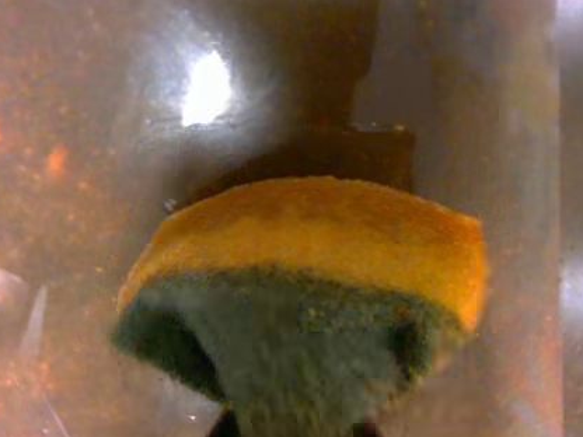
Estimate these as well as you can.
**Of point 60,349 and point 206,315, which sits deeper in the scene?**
point 60,349

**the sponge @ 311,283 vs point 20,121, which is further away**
point 20,121

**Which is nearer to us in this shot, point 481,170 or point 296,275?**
point 296,275

